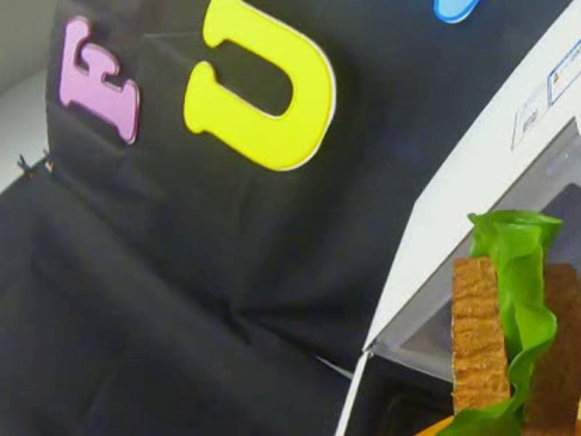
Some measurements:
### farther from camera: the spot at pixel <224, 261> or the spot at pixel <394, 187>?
the spot at pixel <224, 261>

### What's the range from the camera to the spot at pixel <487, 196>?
27.1 centimeters

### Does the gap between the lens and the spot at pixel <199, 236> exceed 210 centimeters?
no

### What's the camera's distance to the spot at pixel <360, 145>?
68.0 centimeters

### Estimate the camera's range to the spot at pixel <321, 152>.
72.3 centimeters

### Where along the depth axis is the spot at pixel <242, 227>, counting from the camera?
91.2 centimeters

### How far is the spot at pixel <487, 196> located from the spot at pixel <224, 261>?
75.3 centimeters

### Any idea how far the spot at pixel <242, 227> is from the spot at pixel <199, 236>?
12.3 centimeters

